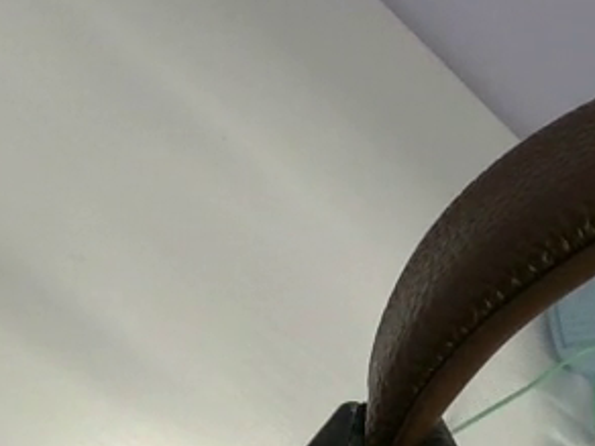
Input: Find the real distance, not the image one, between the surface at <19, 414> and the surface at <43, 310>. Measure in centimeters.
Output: Looks like 5.2 cm.
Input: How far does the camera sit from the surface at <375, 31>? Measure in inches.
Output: Its depth is about 24.5 in.
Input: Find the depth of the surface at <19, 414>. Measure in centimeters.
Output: That's 37.2 cm.
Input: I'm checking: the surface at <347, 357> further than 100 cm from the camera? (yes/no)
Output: no
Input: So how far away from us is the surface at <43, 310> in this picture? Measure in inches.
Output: The camera is 15.7 in from the surface at <43, 310>.
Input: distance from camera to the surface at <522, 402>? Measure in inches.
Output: About 21.3 in from the camera.
